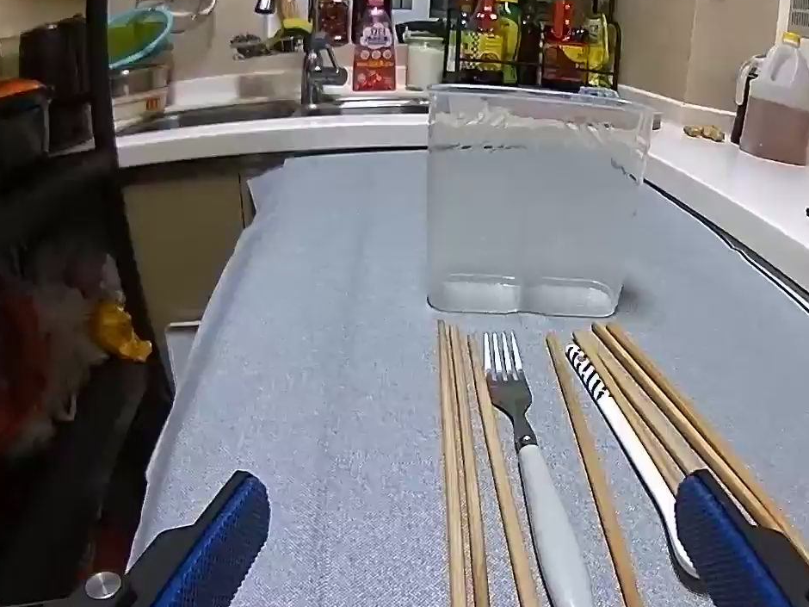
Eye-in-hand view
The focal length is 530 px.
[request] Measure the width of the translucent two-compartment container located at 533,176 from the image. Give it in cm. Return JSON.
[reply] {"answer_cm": 14.5}
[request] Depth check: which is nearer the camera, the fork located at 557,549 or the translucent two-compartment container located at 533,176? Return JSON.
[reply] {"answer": "fork"}
